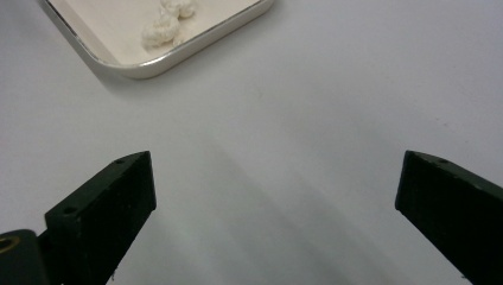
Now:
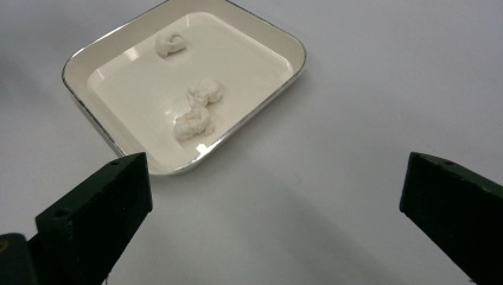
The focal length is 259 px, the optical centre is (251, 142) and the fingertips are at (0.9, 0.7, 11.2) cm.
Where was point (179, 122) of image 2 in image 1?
[147, 28]
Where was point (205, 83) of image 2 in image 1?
out of view
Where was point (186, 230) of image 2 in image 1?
[144, 128]
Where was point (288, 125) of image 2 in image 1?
[257, 46]
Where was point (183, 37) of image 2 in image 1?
out of view
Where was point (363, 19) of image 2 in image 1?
out of view
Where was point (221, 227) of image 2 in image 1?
[178, 127]
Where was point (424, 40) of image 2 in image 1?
out of view
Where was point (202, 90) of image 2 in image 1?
[174, 1]
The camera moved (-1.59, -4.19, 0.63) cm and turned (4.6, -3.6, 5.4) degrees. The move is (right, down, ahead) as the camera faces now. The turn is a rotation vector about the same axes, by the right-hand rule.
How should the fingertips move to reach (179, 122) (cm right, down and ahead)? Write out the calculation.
In image 1: (147, 28)
Lens distortion: small
Without the rotation = (147, 28) rotated by (-4.6, 3.6, -5.4) degrees = (159, 63)
Shift in y = 63 - 122 = -59 px
Pixels from centre = 63 - 142 = -79 px
Depth = (focal length * move down - pixels from centre * move ahead) / shift = (259 * (-4.19) - (-79) * 0.63) / (-59) = (-1085.21 - (-49.77)) / (-59) = -1035.44 / (-59) = 17.5 cm
Right of the camera = (x - centre x) * depth / focal length = (179 - 251) * 17.5 / 259 = -4.9 cm
Down from the camera = (y - centre y) * depth / focal length = (122 - 142) * 17.5 / 259 = -1.4 cm
Offset = (right, down, depth) - fingertips = (-4.9, -1.4, 17.5) - (0.9, 0.7, 11.2) = (-5.8, -2.1, 6.3) cm
Between the fingers? no
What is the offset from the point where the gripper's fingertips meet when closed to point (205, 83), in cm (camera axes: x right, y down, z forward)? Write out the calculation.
In image 1: out of view, so can't triangulate
Estimated depth ~ 18.6 cm
Right of the camera = (x - centre x) * depth / focal length = (205 - 251) * 18.6 / 259 = -3.3 cm
Down from the camera = (y - centre y) * depth / focal length = (83 - 142) * 18.6 / 259 = -4.2 cm
Offset = (right, down, depth) - fingertips = (-3.3, -4.2, 18.6) - (0.9, 0.7, 11.2) = (-4.2, -4.9, 7.4) cm
Between the fingers? no
